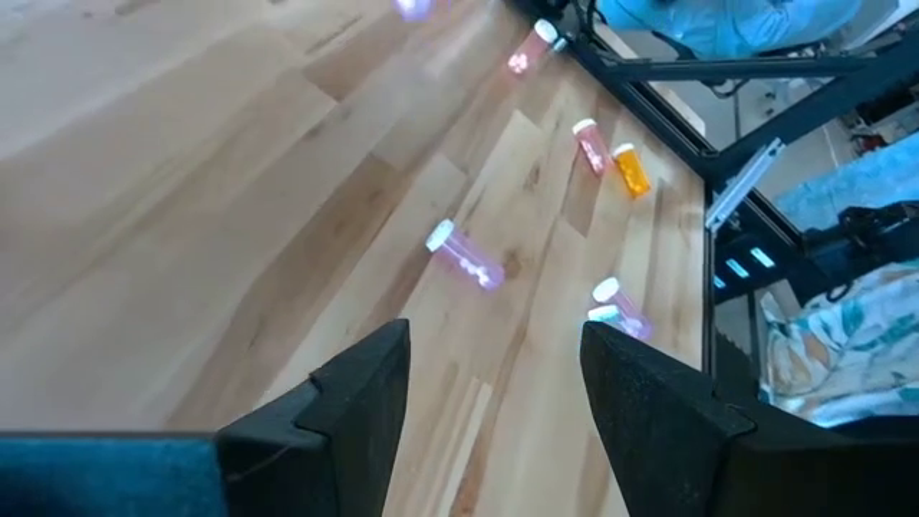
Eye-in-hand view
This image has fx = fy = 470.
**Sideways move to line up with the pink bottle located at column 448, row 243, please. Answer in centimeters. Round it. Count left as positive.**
+2

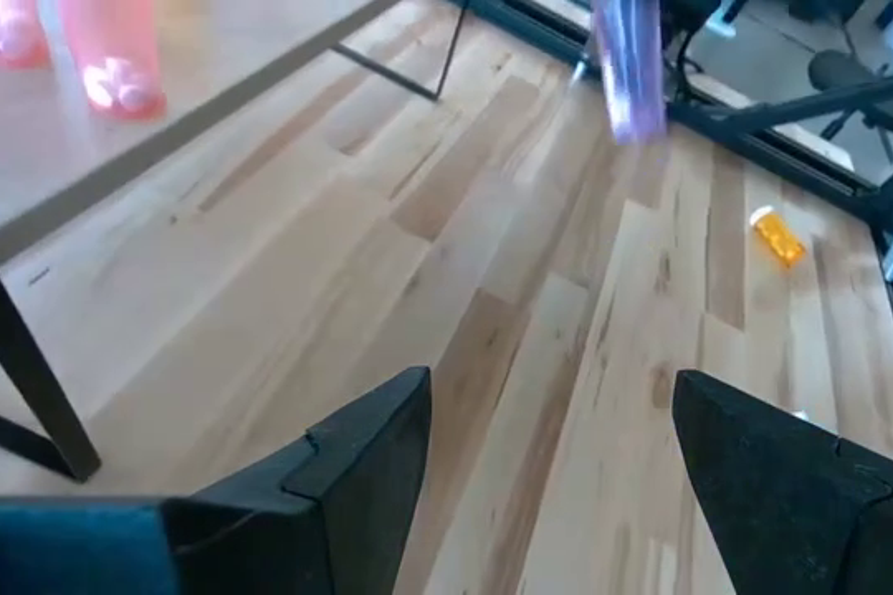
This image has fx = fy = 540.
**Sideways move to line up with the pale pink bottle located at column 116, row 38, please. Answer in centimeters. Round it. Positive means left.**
+13

